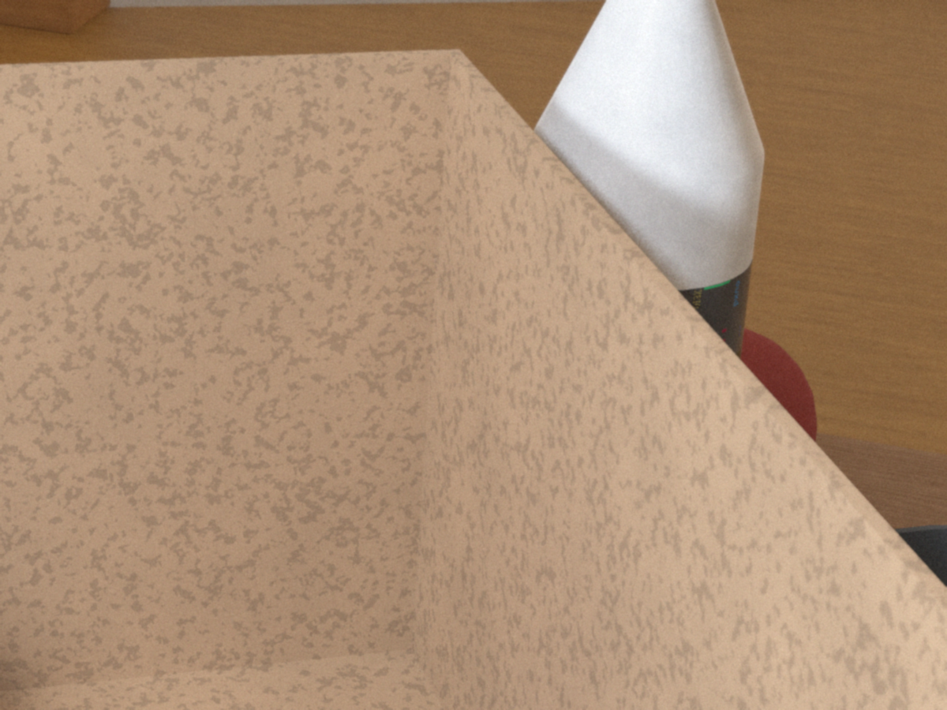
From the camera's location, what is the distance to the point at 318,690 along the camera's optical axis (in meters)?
0.896

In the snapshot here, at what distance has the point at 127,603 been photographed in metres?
0.883

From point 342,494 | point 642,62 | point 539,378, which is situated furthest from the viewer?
point 342,494

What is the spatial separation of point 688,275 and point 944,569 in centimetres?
15.6

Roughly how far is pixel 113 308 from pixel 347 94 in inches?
3.93

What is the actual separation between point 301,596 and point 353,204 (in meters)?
0.143

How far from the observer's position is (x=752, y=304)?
3271mm

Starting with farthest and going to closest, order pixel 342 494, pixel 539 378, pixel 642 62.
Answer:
pixel 342 494 > pixel 642 62 > pixel 539 378

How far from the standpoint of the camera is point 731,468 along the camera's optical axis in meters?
0.636

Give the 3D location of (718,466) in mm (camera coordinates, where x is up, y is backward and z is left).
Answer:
(-27, -644, -59)

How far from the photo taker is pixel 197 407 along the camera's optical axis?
2.820ft

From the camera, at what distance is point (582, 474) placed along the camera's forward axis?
74.0cm

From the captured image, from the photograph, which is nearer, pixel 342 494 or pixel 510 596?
pixel 510 596

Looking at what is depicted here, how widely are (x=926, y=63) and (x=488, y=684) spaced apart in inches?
136.71

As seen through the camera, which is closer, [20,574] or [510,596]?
[510,596]

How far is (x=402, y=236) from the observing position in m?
0.855

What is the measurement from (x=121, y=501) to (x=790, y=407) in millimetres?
267

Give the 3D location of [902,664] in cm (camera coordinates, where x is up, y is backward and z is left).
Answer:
(-6.5, -55.5, -8.9)

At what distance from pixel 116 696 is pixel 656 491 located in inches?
10.64

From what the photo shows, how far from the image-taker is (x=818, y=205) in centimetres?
359.5

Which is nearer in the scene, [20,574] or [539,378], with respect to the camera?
[539,378]

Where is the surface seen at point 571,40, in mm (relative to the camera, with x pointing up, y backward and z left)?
(494, -4177, -154)

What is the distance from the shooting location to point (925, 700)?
0.546 m
